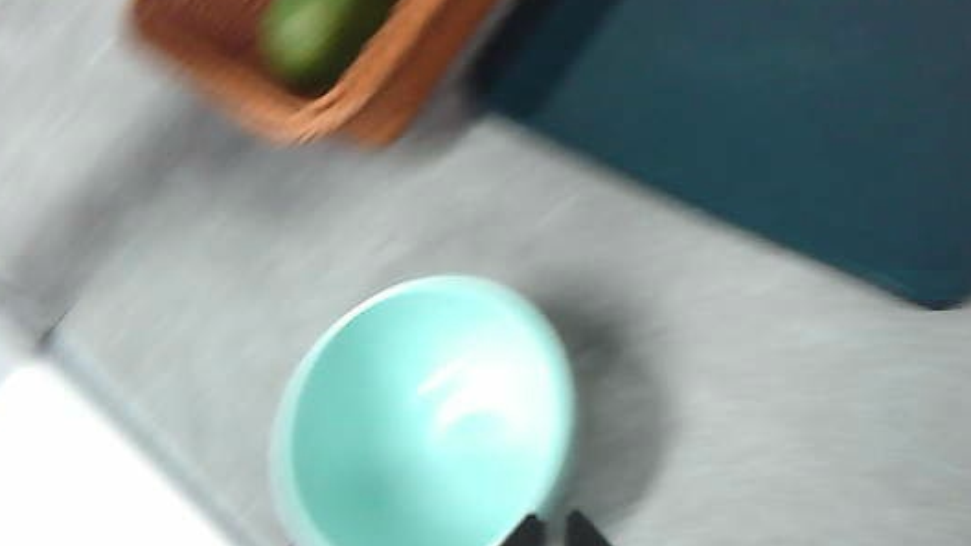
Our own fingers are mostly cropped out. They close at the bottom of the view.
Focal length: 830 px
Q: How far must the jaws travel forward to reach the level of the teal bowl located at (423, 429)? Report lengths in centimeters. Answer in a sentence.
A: In the pointing direction, the distance still to close between the jaws and the teal bowl located at (423, 429) is 22.8 cm.
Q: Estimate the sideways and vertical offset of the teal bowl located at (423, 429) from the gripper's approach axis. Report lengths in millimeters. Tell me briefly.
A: Shift 57 mm to the left and 99 mm down.
